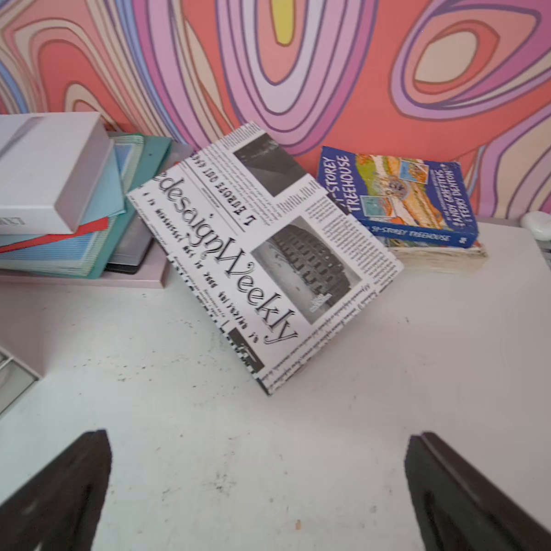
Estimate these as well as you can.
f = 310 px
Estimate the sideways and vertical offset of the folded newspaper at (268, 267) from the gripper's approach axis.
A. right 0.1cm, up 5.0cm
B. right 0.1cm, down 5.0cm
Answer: B. right 0.1cm, down 5.0cm
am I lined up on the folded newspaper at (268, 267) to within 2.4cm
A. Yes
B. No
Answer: B. No
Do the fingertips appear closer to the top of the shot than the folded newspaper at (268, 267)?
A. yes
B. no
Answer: B. no
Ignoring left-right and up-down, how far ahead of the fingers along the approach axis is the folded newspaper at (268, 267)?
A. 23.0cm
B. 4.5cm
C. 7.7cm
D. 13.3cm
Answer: A. 23.0cm
